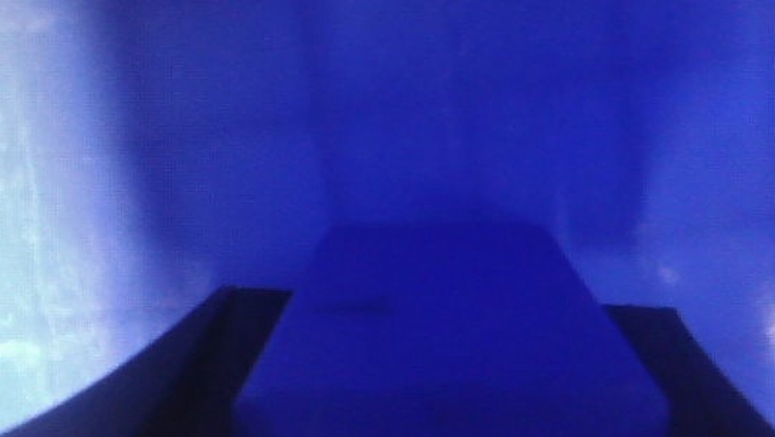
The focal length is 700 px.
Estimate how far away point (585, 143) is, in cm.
13.9
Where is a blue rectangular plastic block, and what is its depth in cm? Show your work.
Pixel: (444, 399)
Edges: (241, 397), (661, 397)
Apparent span = 661 − 241 = 420 px
Real span ≈ 4.2 cm
Depth = focal length × real span / apparent span = 700 × 4.2 / 420 = 7.0 cm
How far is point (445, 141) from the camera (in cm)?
13.9
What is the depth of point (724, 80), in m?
0.13
